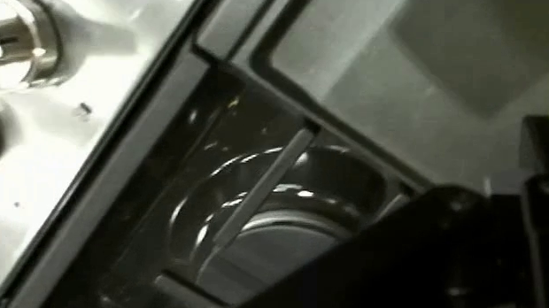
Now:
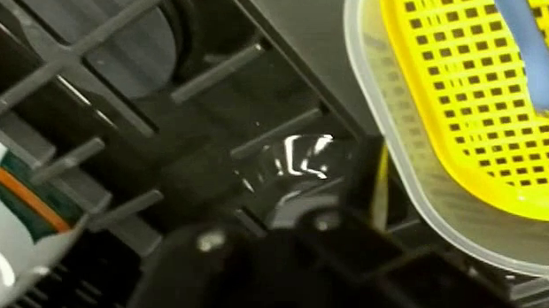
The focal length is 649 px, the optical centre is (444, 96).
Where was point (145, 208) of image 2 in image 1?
out of view
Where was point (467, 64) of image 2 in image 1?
out of view
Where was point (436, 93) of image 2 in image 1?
out of view
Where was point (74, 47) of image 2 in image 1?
out of view
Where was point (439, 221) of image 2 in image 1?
out of view
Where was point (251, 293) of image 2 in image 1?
on the gripper
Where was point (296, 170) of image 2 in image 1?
out of view
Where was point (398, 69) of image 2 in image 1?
out of view
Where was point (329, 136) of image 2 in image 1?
out of view
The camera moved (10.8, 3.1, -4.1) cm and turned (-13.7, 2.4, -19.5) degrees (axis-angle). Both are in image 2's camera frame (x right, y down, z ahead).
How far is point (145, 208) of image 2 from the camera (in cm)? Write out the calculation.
Match in image 1: out of view, so can't triangulate
Estimated depth ≈ 53.3 cm
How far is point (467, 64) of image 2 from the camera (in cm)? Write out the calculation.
Match in image 1: out of view, so can't triangulate
Estimated depth ≈ 37.5 cm
